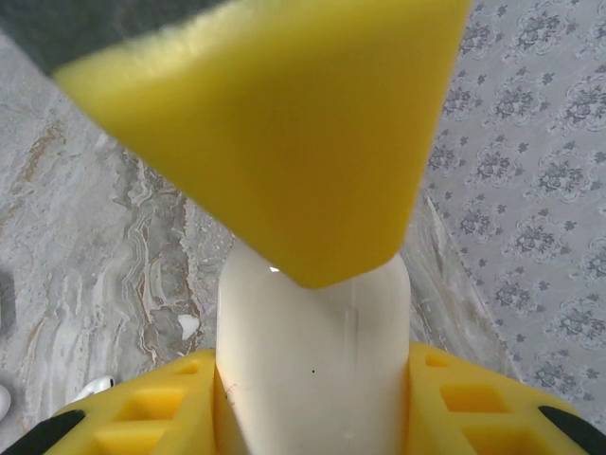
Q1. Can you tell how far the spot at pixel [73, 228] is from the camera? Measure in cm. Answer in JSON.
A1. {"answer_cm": 31.5}

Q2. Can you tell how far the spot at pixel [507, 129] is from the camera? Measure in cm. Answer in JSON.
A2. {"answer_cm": 50.2}

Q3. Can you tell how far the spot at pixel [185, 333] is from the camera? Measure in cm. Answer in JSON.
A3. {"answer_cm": 32.2}

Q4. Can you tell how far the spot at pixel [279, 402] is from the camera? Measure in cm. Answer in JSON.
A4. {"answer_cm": 7.5}

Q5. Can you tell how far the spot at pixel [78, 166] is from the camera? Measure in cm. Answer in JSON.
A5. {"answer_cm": 33.9}

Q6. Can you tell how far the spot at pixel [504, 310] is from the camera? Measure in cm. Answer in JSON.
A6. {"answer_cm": 53.4}

